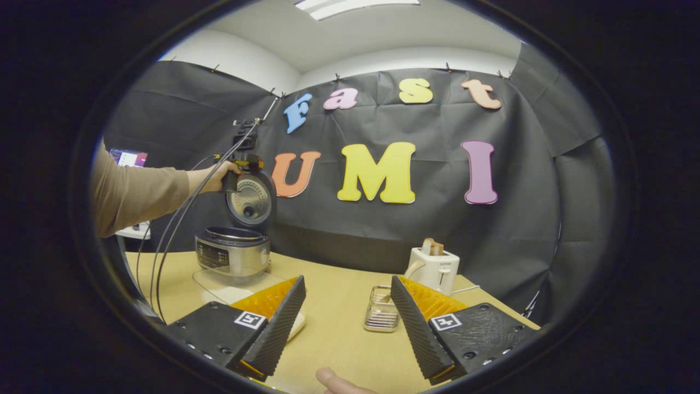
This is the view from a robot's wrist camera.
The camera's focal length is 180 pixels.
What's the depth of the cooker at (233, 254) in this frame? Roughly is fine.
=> 405 mm.
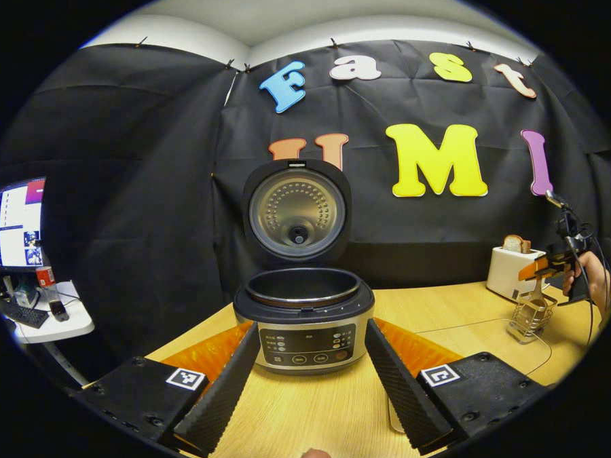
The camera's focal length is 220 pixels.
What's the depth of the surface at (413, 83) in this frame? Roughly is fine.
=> 566 mm.
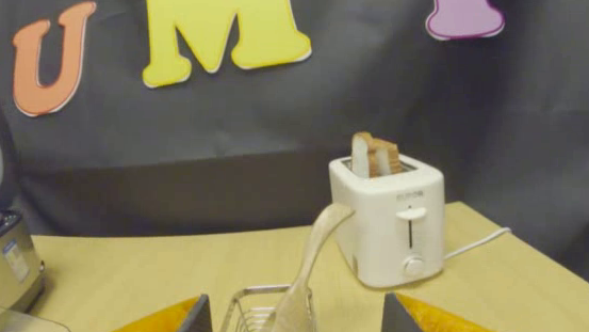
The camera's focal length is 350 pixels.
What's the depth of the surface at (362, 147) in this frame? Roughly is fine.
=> 520 mm.
